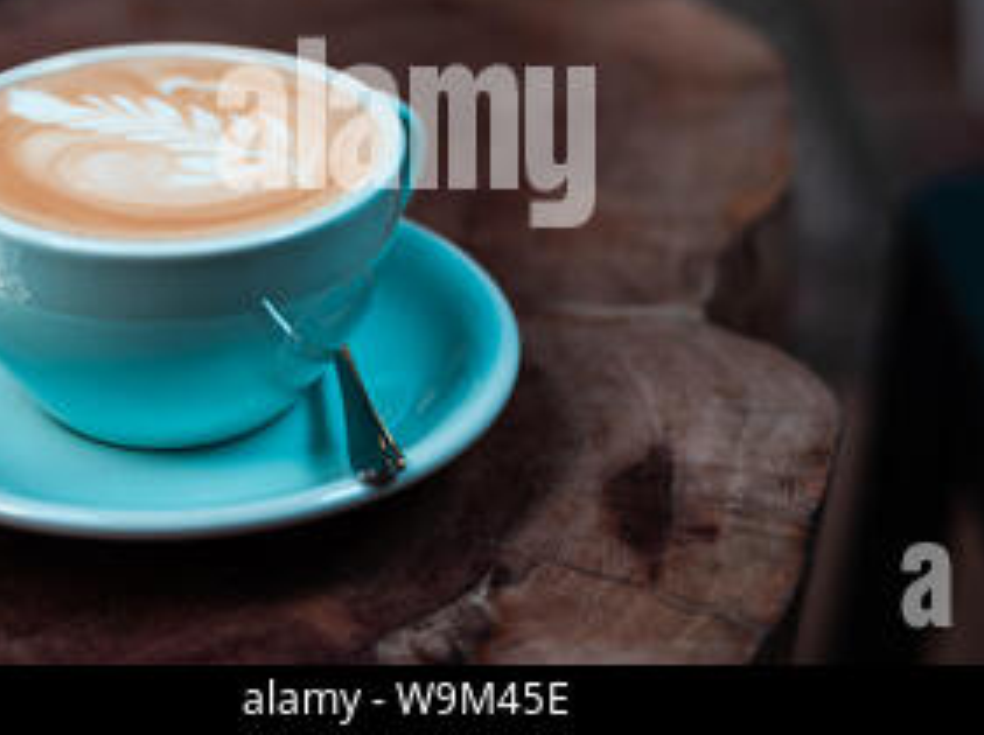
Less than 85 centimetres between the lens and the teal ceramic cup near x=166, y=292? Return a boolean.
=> True
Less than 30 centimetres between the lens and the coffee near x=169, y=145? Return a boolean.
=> False
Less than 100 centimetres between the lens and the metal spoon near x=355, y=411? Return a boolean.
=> True
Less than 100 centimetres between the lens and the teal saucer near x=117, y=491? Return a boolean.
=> True
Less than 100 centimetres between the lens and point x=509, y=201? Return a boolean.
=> True
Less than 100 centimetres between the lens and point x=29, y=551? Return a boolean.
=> True
